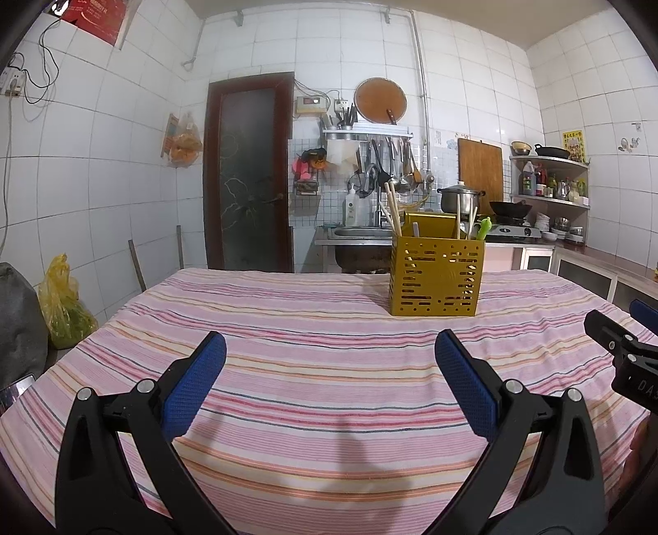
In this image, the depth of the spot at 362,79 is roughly 144.1 centimeters.
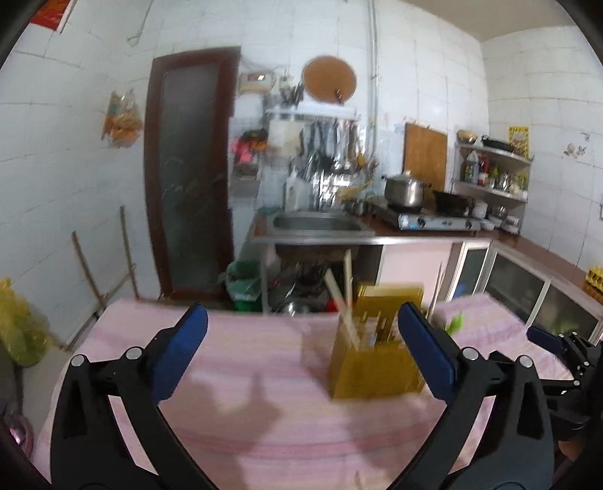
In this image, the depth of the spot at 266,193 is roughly 147.2 centimeters.
